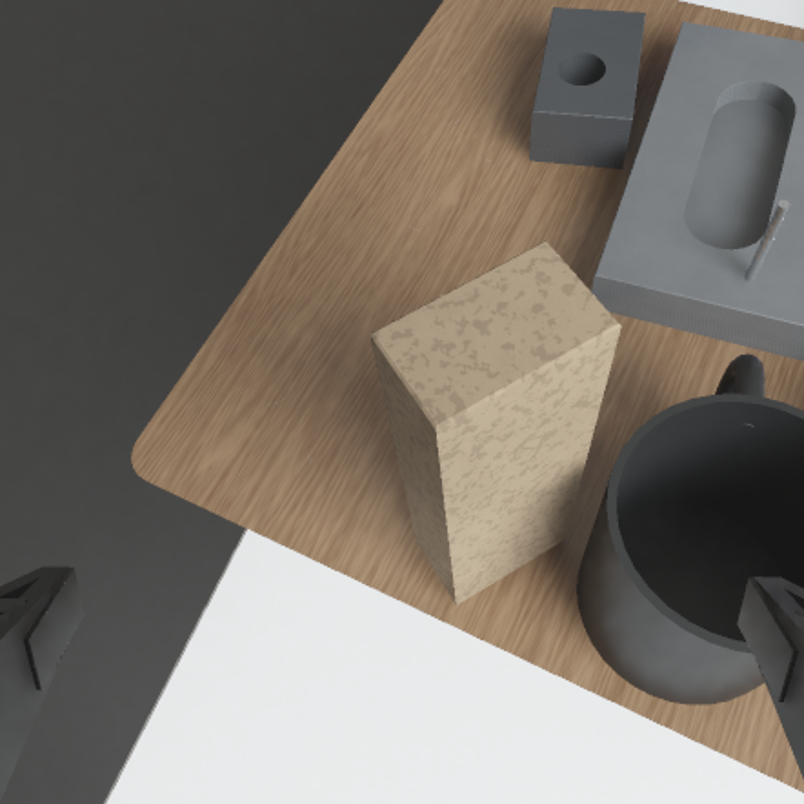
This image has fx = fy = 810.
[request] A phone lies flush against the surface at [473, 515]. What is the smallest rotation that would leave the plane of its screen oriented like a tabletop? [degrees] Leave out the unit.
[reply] 90
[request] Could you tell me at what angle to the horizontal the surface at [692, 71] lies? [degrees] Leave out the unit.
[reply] 0
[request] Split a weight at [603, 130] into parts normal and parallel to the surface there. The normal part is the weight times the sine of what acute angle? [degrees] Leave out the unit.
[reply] 0
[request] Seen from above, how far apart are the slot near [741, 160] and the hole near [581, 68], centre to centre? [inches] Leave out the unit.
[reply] 3.8
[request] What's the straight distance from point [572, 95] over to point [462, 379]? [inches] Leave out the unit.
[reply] 11.0
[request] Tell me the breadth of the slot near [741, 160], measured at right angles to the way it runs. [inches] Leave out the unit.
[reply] 1.5
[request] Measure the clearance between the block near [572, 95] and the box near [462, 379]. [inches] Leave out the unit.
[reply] 7.5
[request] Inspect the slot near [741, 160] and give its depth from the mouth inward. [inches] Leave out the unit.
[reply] 0.5
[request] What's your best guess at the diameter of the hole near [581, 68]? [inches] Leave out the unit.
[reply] 1.0
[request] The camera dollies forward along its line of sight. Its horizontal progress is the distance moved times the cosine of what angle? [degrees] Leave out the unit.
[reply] 60
